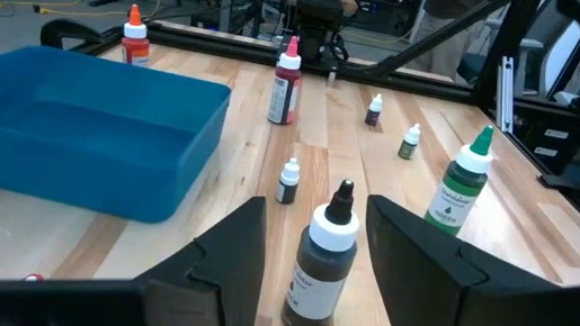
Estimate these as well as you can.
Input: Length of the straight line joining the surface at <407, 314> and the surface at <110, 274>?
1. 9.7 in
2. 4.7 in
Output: 1
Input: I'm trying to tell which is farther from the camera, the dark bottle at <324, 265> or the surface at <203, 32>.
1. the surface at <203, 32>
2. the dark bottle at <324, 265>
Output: 1
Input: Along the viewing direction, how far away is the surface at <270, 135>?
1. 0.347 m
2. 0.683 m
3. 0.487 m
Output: 3
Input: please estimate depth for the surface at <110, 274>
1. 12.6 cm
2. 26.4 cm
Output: 2
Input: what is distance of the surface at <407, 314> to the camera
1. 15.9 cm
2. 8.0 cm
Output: 2
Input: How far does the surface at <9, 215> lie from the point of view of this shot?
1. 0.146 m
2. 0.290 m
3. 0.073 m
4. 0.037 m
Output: 2
